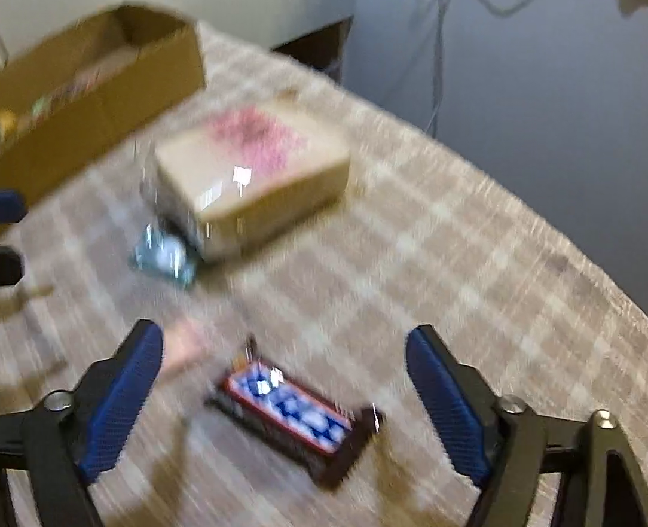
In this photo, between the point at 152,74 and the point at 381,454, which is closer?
the point at 381,454

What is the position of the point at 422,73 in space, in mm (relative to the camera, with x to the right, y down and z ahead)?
(200, -360, 630)

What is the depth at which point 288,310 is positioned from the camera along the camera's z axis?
7.54 inches

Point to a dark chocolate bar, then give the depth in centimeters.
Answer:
(296, 419), 14.6 centimeters

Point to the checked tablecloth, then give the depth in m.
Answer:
(487, 270), 0.208 m

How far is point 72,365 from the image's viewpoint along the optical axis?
162mm

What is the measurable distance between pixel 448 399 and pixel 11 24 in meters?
0.482

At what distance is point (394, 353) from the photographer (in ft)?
0.598

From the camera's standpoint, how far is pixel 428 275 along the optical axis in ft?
0.672

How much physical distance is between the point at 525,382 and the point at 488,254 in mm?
81

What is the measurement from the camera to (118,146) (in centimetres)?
24.7

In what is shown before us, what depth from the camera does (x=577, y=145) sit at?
0.486m

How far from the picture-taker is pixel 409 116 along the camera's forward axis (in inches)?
28.69

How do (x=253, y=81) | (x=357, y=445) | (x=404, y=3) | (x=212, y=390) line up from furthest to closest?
(x=404, y=3) → (x=253, y=81) → (x=212, y=390) → (x=357, y=445)

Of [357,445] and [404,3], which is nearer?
[357,445]

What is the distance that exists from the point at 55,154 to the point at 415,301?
259mm

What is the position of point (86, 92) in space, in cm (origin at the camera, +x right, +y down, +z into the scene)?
(-16.0, -11.5, 19.3)

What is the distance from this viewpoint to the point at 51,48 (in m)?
0.256

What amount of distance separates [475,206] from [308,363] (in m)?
0.149
